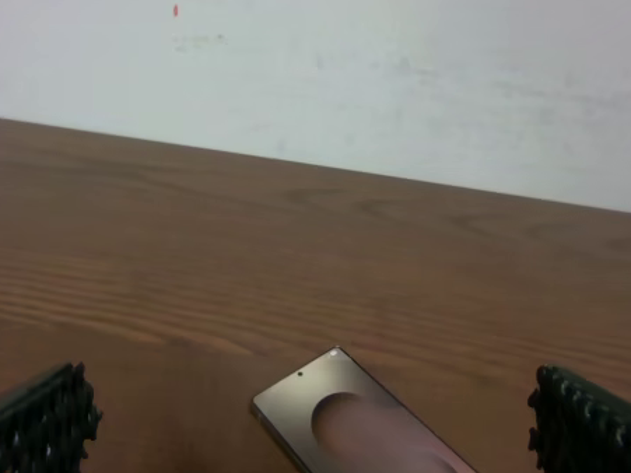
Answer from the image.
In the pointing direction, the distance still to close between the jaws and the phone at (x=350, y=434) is 4.5 in.
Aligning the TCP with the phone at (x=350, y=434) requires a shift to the right.
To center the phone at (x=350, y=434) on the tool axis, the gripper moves 0.7 in to the right and 6.0 in down.
